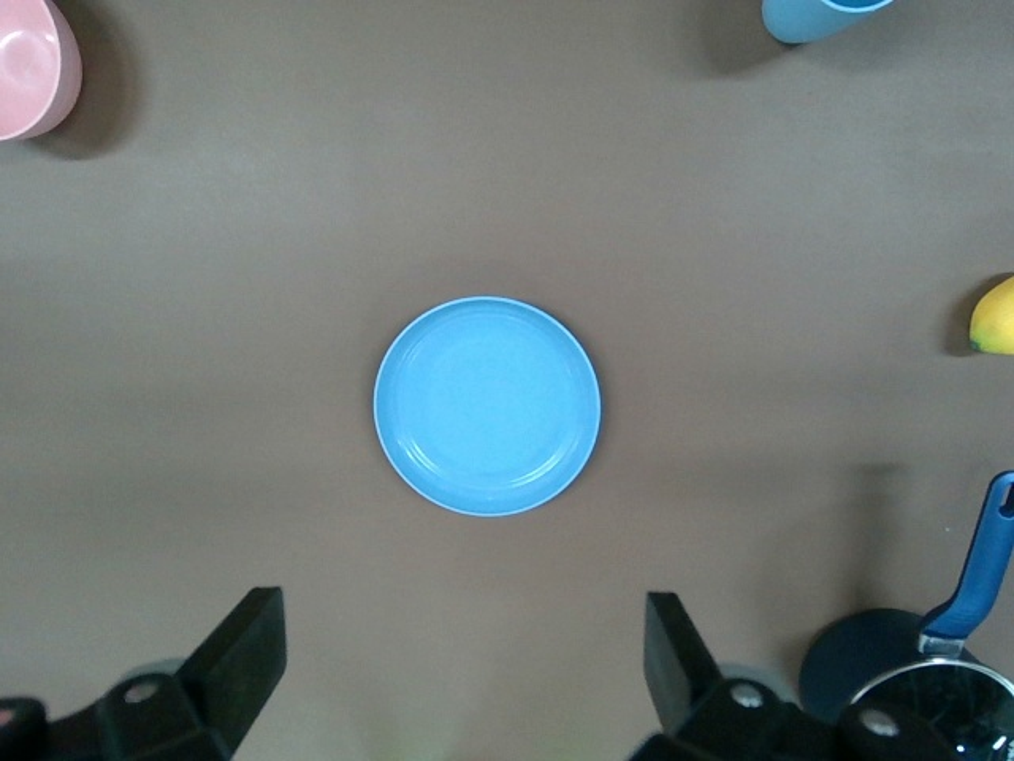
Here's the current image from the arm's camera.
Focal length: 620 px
**Can I get the width of the blue plate @ (487, 405)?
1: 12 cm
2: 7 cm
3: 20 cm
4: 35 cm**
3

**depth of the blue plate @ (487, 405)
1: 56 cm
2: 83 cm**
1

